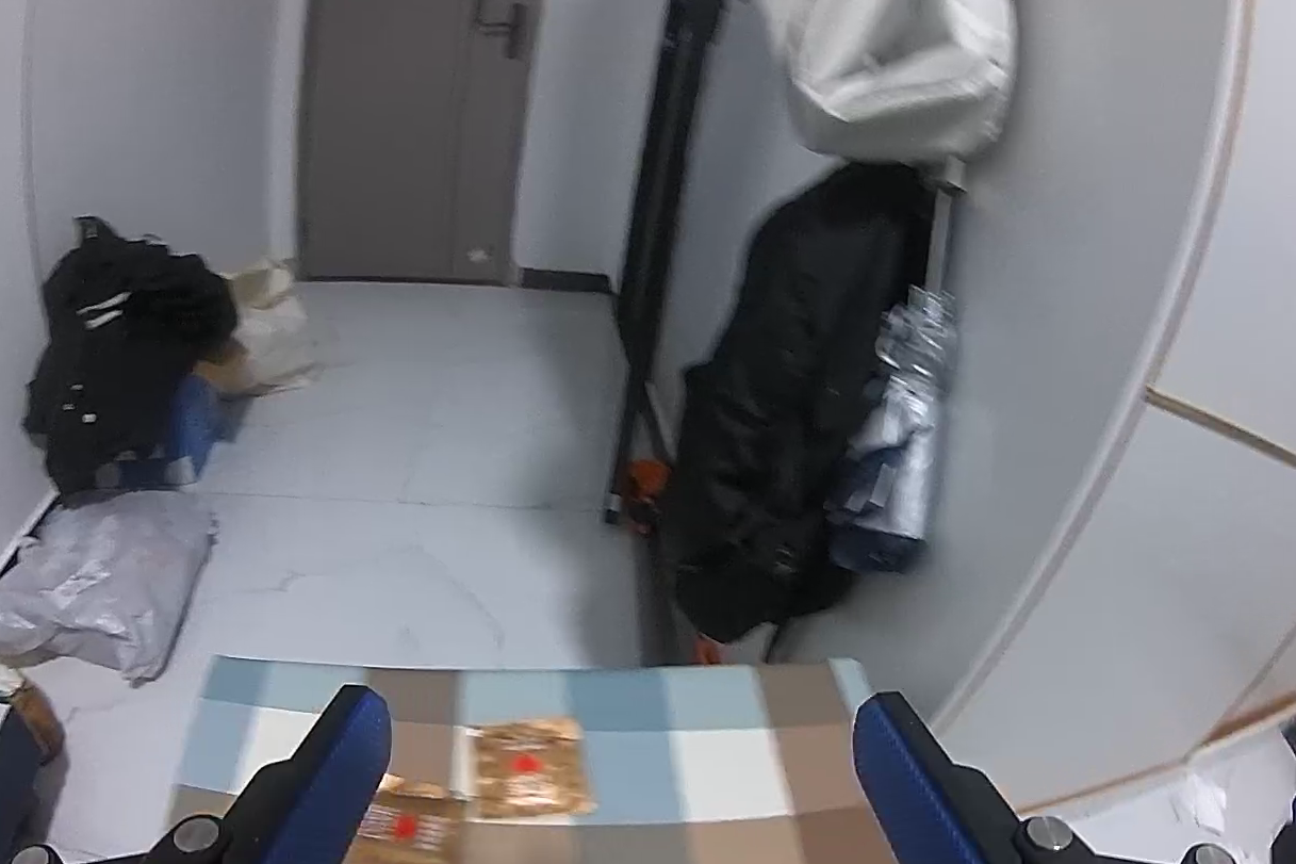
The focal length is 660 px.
From the image, the width of the small packet seen at (526, 761) is estimated at 0.060 metres.
Given the plastic bag seen at (100, 588) and the small packet seen at (526, 761), the farther one from the lens is the plastic bag.
